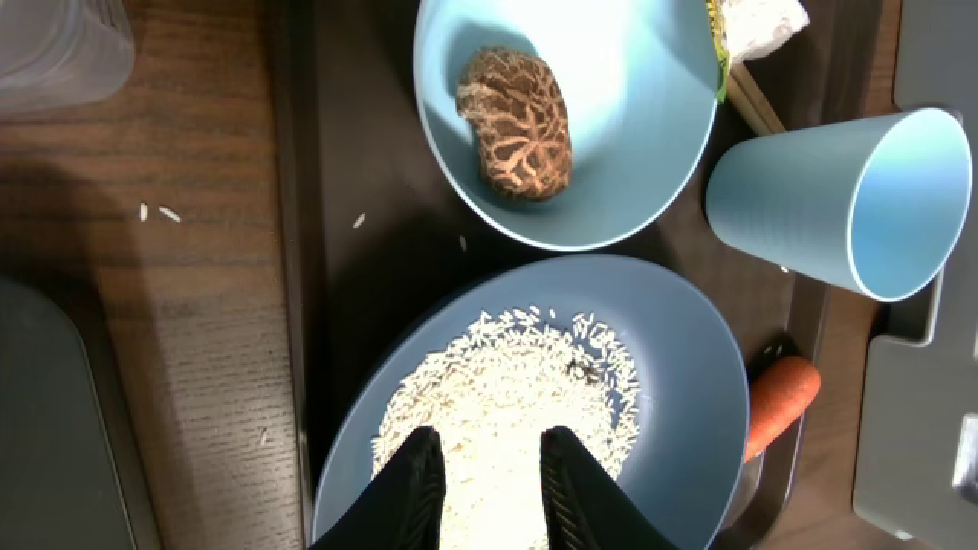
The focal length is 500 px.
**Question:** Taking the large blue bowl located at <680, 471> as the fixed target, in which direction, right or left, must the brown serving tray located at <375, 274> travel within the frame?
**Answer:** Right.

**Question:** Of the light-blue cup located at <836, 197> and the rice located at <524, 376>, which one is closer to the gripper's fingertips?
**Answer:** The rice.

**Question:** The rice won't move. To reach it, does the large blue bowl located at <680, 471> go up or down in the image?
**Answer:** Up.

